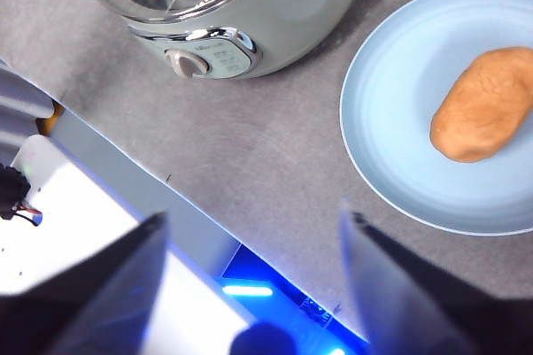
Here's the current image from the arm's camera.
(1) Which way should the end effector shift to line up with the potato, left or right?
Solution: right
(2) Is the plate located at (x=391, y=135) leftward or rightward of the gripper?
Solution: right
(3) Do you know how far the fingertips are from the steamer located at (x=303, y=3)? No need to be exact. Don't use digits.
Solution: twenty-three centimetres
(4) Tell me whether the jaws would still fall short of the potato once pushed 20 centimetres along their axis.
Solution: no
